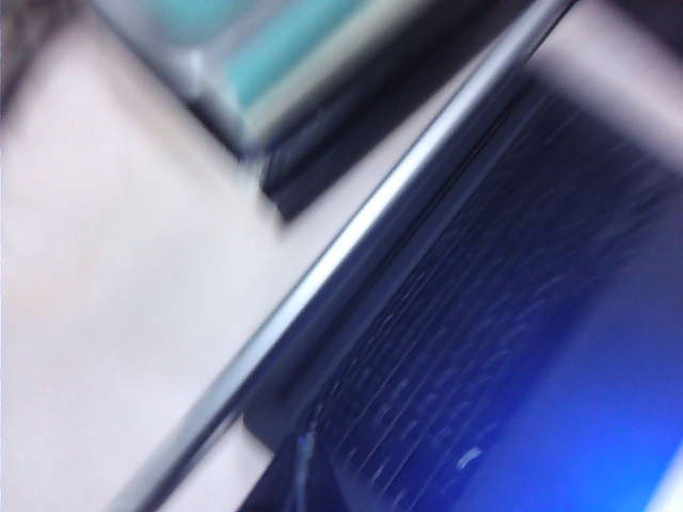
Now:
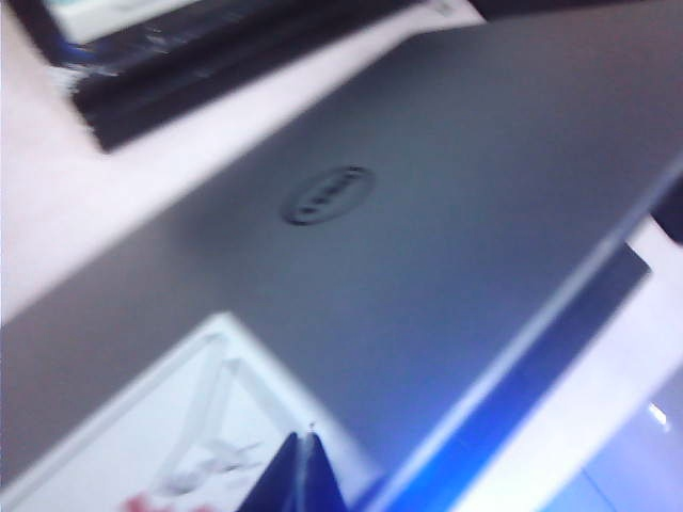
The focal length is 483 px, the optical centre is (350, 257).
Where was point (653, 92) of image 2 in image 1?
out of view
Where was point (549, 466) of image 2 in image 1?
out of view
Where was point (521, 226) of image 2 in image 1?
out of view
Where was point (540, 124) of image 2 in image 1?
out of view
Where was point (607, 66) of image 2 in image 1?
out of view
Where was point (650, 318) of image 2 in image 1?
out of view
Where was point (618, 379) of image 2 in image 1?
out of view
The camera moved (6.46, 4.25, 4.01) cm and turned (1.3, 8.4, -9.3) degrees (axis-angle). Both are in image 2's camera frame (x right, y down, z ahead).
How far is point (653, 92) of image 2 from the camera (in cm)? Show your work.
Same point in image 1: out of view, so can't triangulate
Depth by eye ≈ 14.5 cm
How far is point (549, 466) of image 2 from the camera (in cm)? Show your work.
Same point in image 1: out of view, so can't triangulate
Depth by eye ≈ 28.2 cm
